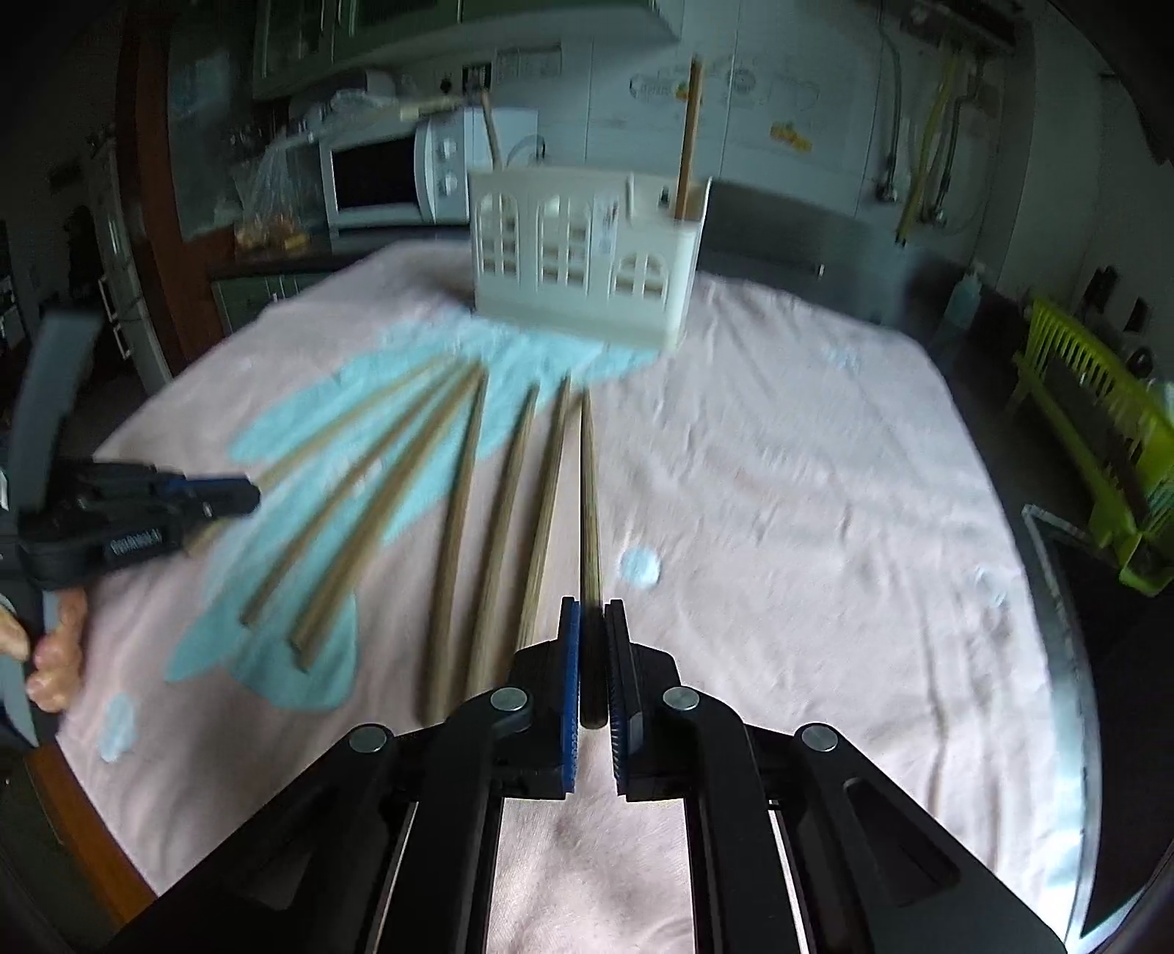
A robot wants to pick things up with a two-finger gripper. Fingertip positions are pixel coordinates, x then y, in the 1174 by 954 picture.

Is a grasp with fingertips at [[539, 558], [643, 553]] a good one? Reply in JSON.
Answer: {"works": true}

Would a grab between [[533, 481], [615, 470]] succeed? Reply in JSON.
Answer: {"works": false, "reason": "misses"}

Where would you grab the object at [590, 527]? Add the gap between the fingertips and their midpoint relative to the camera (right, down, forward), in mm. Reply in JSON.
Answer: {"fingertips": [[536, 545], [641, 554]], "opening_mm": 48, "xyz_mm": [2, 23, 207]}

